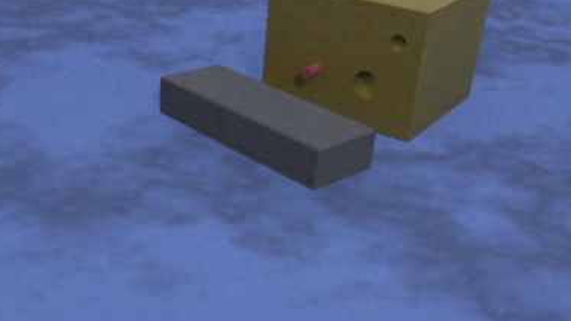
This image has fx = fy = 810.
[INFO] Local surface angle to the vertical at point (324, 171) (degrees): 0
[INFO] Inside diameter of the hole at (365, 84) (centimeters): 1.1
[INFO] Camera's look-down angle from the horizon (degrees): 24
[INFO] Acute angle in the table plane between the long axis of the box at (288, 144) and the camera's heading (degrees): 48
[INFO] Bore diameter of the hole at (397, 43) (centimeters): 0.7
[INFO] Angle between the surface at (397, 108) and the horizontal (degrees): 90
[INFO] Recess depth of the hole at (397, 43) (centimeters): 1.1
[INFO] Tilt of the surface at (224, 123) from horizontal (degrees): 90
